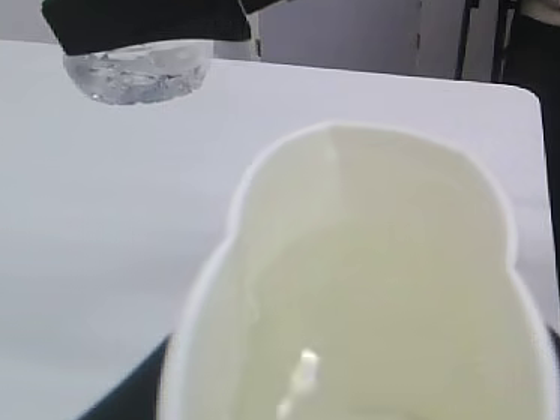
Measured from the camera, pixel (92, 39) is 12.0 in away.
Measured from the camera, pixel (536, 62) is 47.1 in away.
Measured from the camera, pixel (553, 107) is 45.8 in away.
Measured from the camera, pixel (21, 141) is 23.4 in away.
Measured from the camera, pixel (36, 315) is 17.0 in away.
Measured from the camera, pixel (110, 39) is 11.9 in away.
